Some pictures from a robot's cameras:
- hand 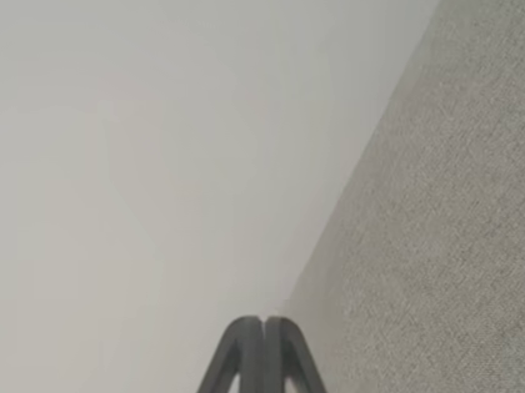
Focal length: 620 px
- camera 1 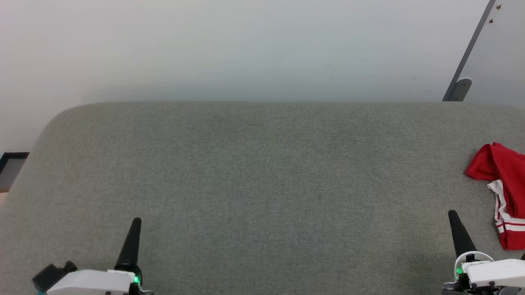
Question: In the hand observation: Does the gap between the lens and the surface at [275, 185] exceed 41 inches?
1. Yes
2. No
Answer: 2.

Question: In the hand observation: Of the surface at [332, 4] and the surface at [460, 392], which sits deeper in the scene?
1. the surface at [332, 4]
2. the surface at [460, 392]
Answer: 1.

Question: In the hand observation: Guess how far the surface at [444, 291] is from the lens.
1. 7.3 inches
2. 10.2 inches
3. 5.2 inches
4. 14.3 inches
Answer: 2.

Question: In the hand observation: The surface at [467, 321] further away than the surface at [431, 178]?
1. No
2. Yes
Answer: 1.

